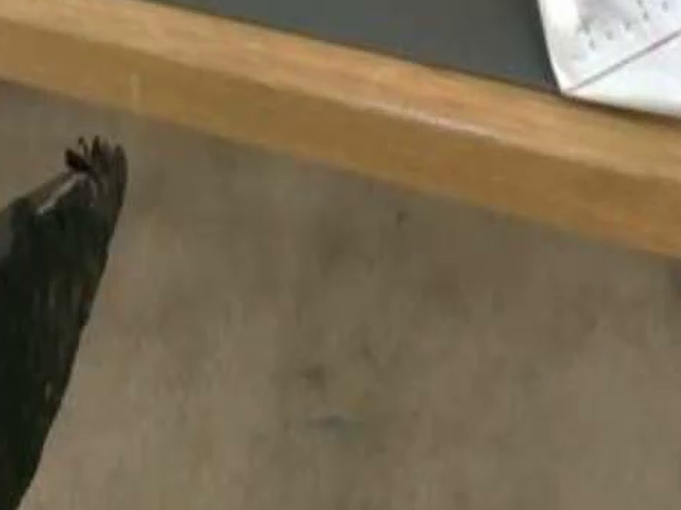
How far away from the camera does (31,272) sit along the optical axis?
0.10 metres

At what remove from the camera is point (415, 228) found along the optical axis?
1.13 metres

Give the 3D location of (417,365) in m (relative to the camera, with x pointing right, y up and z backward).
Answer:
(0.106, -0.112, -1.012)

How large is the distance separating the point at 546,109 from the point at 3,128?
3.955 feet

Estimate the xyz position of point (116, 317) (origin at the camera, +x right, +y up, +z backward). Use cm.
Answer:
(-31.6, -6.4, -104.5)

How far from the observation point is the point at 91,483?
3.049 ft

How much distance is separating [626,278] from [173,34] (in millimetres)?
989

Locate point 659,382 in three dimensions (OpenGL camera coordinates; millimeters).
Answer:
(441, -132, -1001)

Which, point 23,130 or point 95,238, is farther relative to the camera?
point 23,130

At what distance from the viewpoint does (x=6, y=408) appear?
91mm

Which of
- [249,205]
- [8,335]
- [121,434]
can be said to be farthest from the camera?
[249,205]

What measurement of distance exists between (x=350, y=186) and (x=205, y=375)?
1.083ft

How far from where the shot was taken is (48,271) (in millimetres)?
102

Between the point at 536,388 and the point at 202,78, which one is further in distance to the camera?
the point at 536,388

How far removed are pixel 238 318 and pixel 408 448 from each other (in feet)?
0.91

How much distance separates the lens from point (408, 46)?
0.740 feet

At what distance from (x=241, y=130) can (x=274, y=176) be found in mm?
949

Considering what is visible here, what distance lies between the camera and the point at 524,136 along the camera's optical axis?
213 millimetres

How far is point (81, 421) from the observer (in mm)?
969

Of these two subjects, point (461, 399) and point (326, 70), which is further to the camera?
point (461, 399)

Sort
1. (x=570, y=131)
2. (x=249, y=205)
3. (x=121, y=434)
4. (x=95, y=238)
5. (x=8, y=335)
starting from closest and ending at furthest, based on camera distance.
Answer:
(x=8, y=335) → (x=95, y=238) → (x=570, y=131) → (x=121, y=434) → (x=249, y=205)

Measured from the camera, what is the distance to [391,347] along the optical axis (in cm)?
102.5
